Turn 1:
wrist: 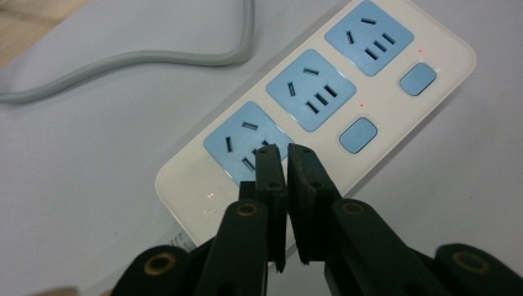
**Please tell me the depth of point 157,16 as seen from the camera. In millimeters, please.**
That's 192 millimetres.

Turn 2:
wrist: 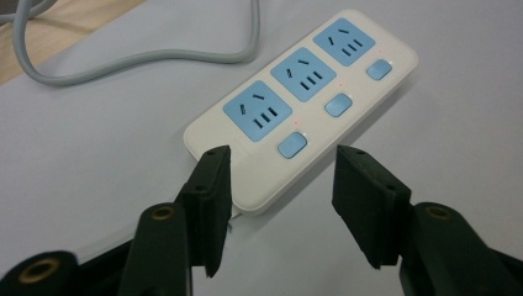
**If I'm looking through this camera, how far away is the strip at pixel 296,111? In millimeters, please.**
That's 175 millimetres.

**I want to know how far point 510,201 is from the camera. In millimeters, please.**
The depth is 183 millimetres.

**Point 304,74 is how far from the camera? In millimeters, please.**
It's 185 millimetres away.

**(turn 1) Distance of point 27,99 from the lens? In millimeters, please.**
Its depth is about 181 millimetres.

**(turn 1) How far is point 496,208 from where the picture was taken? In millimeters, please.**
About 145 millimetres.

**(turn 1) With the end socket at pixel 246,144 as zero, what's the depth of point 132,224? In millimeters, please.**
Around 26 millimetres deeper.

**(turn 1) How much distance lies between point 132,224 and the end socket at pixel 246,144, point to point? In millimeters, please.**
Close to 88 millimetres.

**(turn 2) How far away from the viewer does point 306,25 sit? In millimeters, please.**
Looks like 241 millimetres.

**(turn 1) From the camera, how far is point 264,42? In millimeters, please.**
It's roughly 179 millimetres from the lens.

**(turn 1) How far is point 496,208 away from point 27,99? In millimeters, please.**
Best guess: 297 millimetres.

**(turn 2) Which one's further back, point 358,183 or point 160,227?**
Point 358,183, it's more distant.

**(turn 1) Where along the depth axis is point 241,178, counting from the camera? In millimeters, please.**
The camera is 129 millimetres from point 241,178.

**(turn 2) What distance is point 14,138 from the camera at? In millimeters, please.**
I'd say 204 millimetres.

